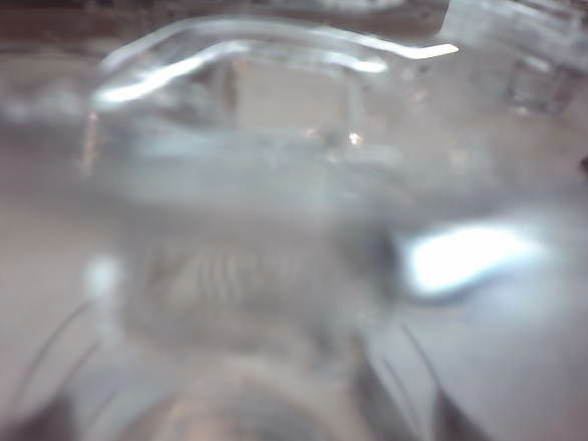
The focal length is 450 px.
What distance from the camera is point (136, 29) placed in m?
0.467

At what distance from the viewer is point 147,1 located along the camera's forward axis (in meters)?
0.517

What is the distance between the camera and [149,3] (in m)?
0.518

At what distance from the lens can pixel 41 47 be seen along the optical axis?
405 millimetres

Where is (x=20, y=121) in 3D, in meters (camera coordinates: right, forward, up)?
(-0.182, 0.307, 0.066)

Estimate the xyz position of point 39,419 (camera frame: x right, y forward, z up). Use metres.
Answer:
(-0.089, 0.159, -0.069)

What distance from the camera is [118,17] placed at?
19.41 inches

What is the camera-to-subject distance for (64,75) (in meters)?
0.368

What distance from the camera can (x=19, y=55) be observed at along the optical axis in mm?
387

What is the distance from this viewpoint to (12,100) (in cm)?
32.7

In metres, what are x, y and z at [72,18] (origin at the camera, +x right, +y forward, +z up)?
(-0.228, 0.476, 0.209)

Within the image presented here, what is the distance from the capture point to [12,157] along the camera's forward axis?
276 mm
